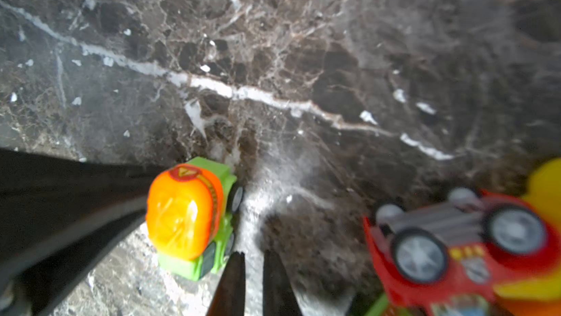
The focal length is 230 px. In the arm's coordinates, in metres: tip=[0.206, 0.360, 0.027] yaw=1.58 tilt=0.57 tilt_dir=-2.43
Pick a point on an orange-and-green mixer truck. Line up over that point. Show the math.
Orange-and-green mixer truck: pixel (185, 219)
Spot straight below the gripper: (251, 260)
Offset right in the picture ≈ -0.015 m
Offset up in the picture ≈ 0.022 m
Picture right, in the arm's axes = (cos(yaw), sin(yaw)) = (cos(1.58), sin(1.58)) = (-0.009, 1.000)
Picture up, in the arm's axes = (-sin(yaw), cos(yaw)) = (-1.000, -0.009)
Move = offset right × picture right + offset up × picture up = -0.015 × (-0.009, 1.000) + 0.022 × (-1.000, -0.009) = (-0.022, -0.015) m
Target = tip + move = (0.206, 0.360) + (-0.022, -0.015) = (0.184, 0.345) m
Length of the move = √((-0.022)² + (-0.015)²) = 0.027 m
Already lined up (within 0.02 m)? 0.027 ≥ 0.02, so no
